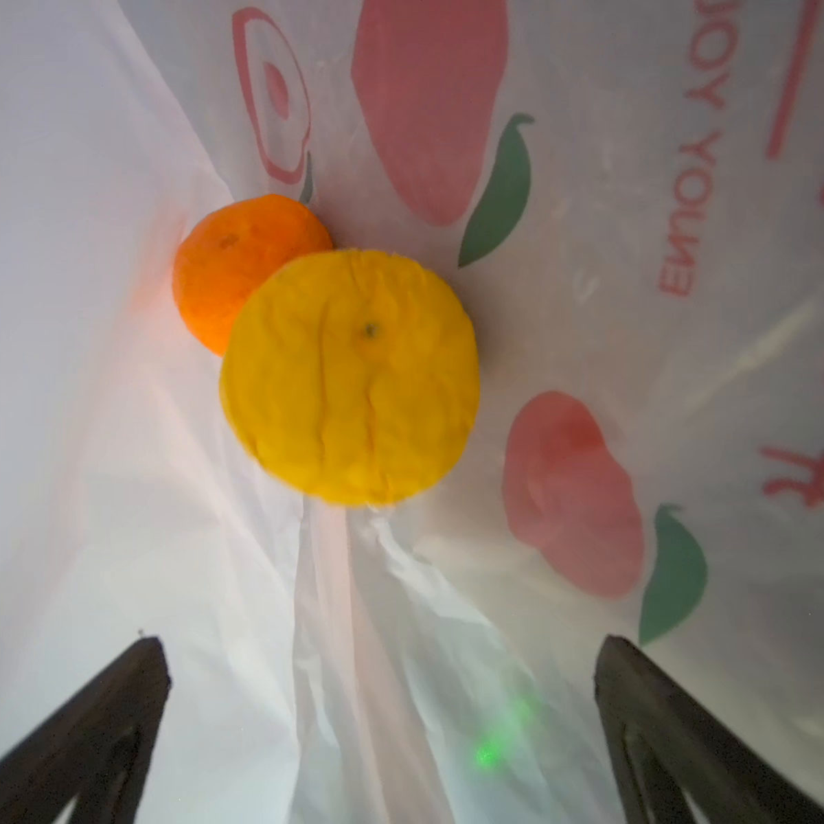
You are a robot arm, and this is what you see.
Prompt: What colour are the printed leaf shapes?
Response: Dark green

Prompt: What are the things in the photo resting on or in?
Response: They are in or on a thin, whitish plastic bag with printed designs.

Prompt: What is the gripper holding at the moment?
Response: Nothing, it looks empty

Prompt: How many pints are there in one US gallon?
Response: Eight pints

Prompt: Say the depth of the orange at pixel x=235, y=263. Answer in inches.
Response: 5.8 inches.

